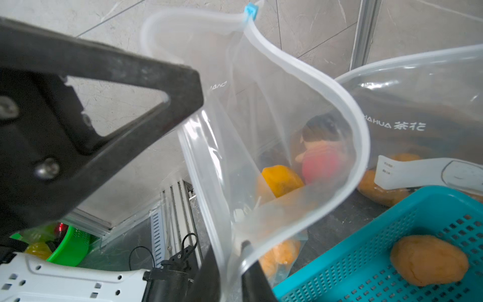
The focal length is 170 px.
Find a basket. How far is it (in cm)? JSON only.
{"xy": [69, 253], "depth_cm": 48.3}
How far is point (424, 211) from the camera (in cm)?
27.1
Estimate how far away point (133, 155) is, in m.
0.07
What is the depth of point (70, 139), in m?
0.07
